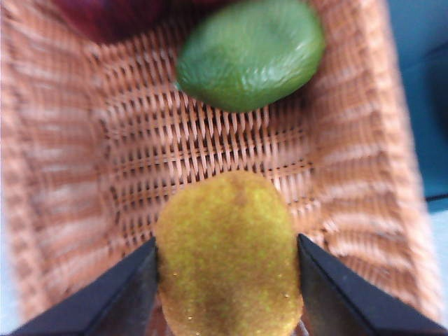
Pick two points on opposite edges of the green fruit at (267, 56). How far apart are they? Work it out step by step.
Real span ≈ 7.8 cm
Edge pixels: (178, 56), (321, 56)
Apparent span = 321 - 178 = 143 px
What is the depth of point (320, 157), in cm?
19.7
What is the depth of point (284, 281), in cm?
10.8
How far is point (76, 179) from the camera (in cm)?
18.0
